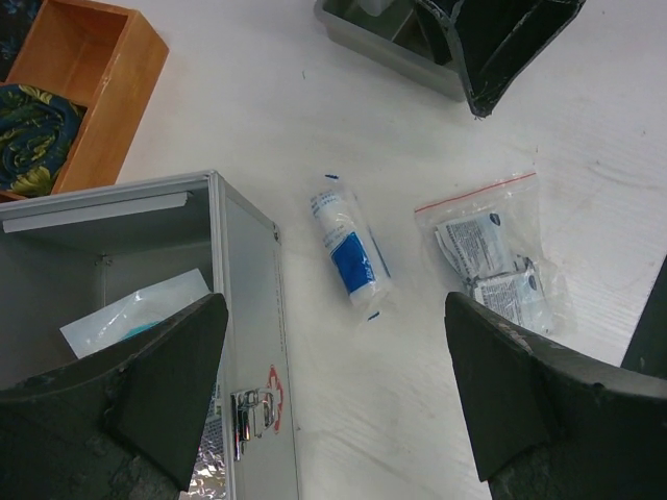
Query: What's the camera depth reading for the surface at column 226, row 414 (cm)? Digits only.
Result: 18.4
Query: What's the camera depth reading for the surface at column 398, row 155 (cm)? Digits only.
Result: 32.0
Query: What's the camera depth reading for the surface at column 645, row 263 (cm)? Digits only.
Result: 28.0
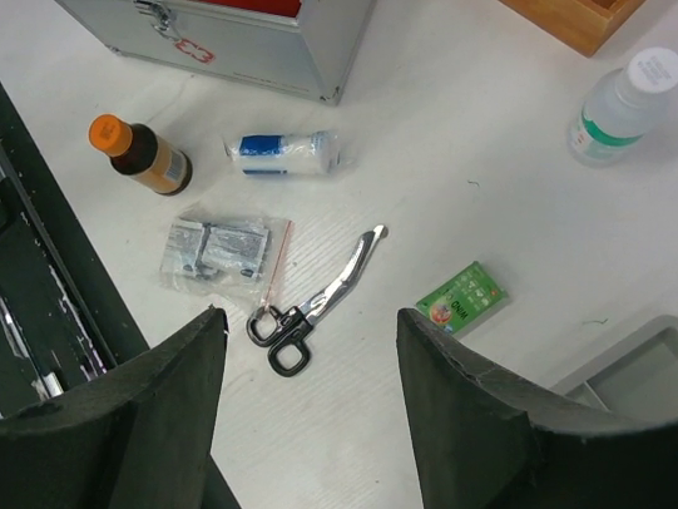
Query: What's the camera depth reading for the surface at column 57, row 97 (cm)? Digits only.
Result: 49.9
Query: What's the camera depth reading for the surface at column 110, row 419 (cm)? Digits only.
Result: 6.6
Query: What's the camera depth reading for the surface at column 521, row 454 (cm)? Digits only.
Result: 6.2
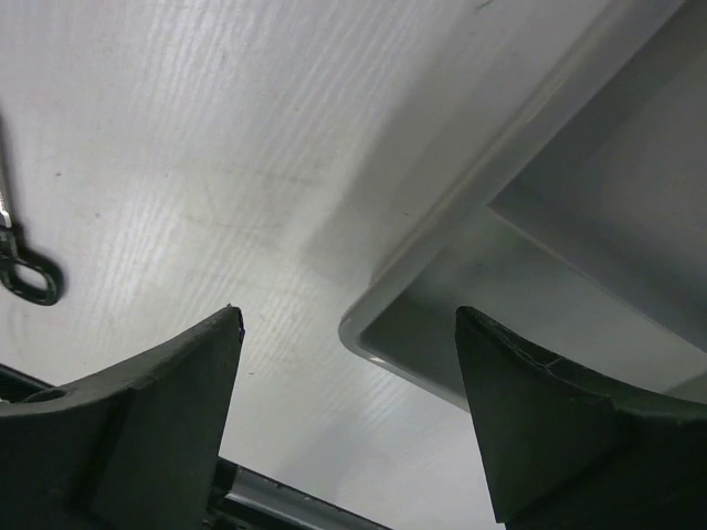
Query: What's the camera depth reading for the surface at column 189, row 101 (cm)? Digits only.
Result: 14.3
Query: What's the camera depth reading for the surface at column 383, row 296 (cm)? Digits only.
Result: 17.1
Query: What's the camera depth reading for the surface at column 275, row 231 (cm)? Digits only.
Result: 17.0
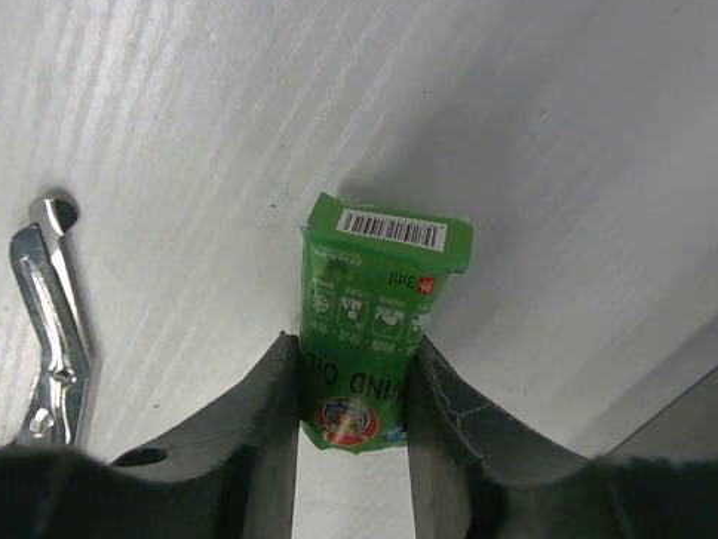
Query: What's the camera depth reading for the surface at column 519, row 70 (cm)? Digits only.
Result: 12.0
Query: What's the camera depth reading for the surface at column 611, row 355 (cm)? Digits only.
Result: 15.8
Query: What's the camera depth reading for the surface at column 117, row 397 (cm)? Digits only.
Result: 17.5
